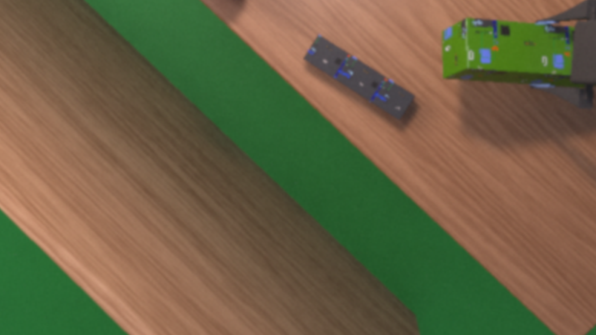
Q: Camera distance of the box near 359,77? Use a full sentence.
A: The z-distance from the camera to the box near 359,77 is 1164 mm.
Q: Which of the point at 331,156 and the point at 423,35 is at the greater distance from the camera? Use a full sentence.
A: Comparing how far the point at 331,156 and the point at 423,35 are from the camera, the farther is the point at 331,156.
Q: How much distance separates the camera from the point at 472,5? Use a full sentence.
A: From the viewpoint of this photo, the point at 472,5 is 1178 mm away.
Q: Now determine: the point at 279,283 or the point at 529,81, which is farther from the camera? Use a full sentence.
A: Between the point at 279,283 and the point at 529,81, the object deeper in the scene is the point at 279,283.
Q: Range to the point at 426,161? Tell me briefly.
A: The depth of the point at 426,161 is 1208 mm.
